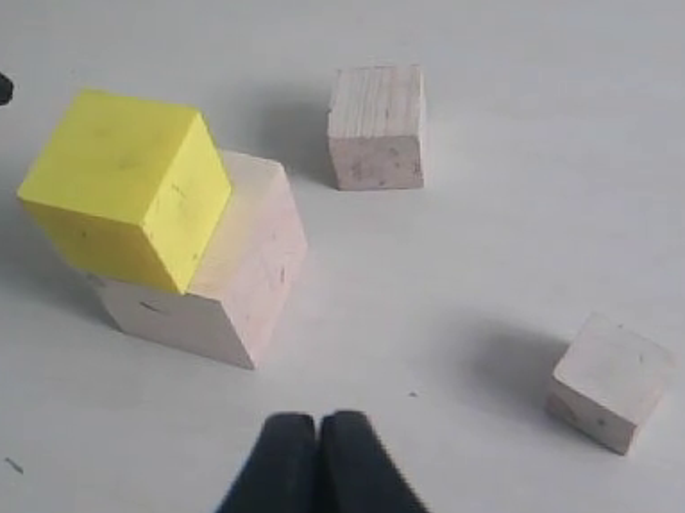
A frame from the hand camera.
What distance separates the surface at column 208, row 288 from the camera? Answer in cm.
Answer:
That's 39.3 centimeters.
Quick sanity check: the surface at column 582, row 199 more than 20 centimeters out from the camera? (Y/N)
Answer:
Y
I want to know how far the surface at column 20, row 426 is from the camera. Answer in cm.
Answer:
It's 46.1 centimeters away.
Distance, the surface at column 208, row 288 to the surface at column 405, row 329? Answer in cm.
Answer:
I'd say 11.5 centimeters.
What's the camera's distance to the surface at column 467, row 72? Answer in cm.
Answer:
Roughly 54.3 centimeters from the viewpoint.
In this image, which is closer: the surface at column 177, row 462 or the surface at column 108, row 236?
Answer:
It looks like the surface at column 108, row 236 is nearer.
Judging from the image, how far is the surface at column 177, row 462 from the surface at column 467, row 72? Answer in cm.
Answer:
I'd say 28.7 centimeters.
